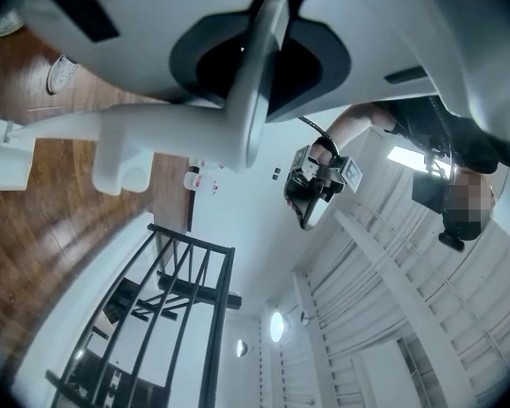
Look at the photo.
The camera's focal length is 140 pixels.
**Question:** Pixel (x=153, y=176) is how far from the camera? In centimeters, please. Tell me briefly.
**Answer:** Close to 120cm.

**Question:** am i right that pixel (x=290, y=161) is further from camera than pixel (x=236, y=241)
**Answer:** No

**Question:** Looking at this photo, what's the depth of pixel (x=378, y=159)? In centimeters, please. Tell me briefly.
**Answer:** Approximately 197cm.

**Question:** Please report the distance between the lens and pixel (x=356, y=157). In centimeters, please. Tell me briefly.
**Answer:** 205cm from the camera.

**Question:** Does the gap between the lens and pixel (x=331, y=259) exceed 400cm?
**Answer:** No

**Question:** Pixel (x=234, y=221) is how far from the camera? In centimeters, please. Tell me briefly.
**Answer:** Around 269cm.

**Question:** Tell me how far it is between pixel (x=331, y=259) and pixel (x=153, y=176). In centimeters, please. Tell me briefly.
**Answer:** About 323cm.

